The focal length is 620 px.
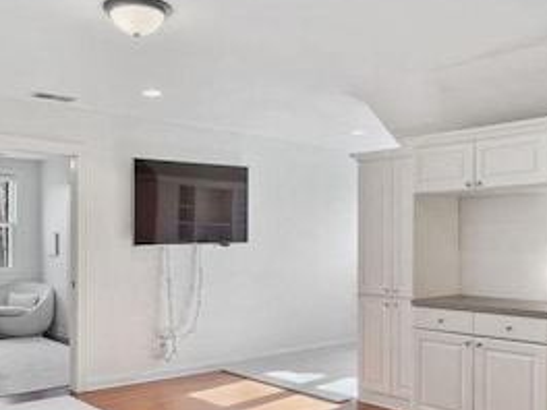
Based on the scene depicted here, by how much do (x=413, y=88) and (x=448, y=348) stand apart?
70.1 inches

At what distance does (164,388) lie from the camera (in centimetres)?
526

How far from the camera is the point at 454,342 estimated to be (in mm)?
4135

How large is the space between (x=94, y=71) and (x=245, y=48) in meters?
1.13

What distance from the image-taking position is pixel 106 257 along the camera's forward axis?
5362mm

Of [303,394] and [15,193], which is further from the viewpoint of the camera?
[15,193]

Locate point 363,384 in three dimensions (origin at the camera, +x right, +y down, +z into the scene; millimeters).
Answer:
(717, 1464, 4986)

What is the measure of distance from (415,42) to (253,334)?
3.85m

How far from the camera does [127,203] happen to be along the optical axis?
5512 millimetres

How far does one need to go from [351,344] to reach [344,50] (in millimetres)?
4538

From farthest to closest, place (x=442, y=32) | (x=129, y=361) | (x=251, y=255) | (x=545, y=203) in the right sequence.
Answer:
(x=251, y=255) > (x=129, y=361) > (x=545, y=203) > (x=442, y=32)

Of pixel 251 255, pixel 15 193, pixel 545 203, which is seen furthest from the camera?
pixel 15 193

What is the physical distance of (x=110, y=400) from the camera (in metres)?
4.83

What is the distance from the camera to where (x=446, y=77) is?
415cm

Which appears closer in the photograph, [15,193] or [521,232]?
[521,232]

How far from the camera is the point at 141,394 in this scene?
5.04 meters

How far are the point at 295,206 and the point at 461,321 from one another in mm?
3145

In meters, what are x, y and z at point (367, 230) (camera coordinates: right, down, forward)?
(0.75, 0.22, 5.08)

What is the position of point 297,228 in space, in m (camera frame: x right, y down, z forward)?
(0.25, 0.29, 7.03)

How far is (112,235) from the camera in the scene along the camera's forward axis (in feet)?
17.8

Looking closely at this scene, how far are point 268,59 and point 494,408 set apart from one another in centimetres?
259

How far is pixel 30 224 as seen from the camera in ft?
27.5

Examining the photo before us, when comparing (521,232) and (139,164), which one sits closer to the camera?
(521,232)
